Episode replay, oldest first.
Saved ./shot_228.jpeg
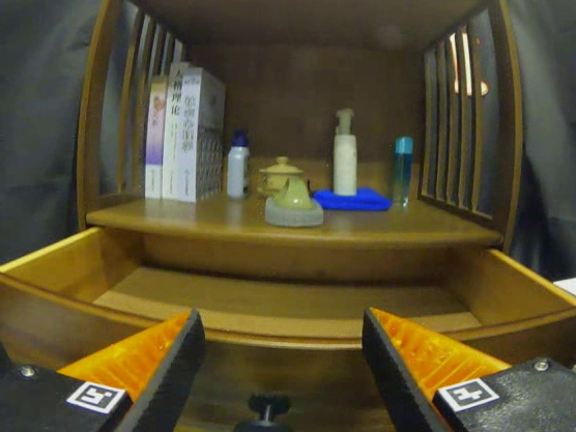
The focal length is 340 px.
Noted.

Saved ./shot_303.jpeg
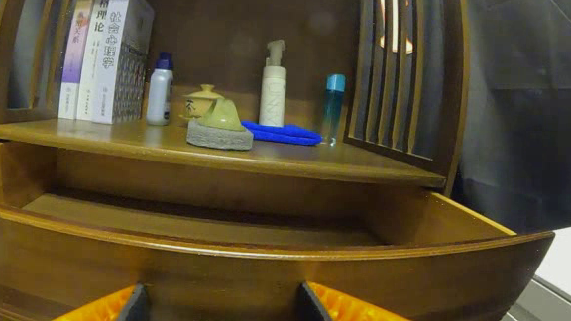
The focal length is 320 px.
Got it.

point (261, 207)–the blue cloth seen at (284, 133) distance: 13 cm
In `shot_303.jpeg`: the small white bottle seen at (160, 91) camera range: 48 cm
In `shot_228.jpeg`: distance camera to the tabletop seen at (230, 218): 45 cm
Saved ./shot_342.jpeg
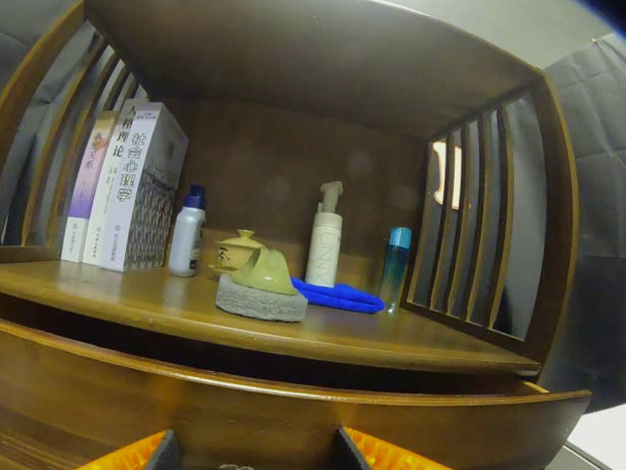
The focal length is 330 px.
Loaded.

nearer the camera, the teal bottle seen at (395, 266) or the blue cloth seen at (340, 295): the blue cloth
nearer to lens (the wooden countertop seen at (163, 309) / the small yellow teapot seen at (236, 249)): the wooden countertop
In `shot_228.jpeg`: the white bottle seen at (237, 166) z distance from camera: 58 cm
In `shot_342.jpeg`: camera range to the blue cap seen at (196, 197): 42 cm
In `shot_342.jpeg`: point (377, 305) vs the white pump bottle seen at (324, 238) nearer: point (377, 305)
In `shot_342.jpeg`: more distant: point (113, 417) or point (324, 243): point (324, 243)
